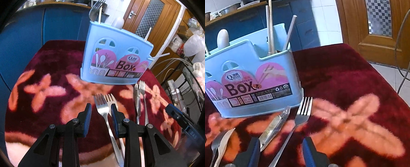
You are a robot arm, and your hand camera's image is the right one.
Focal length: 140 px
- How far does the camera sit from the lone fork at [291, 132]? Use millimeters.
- 198 millimeters
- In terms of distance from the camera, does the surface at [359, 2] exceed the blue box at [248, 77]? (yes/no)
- yes
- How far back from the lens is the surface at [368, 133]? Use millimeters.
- 172 millimeters
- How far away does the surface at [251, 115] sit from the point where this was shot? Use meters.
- 0.25 meters
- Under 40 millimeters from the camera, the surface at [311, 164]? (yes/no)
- no
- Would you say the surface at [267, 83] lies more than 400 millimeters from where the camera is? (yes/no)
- no
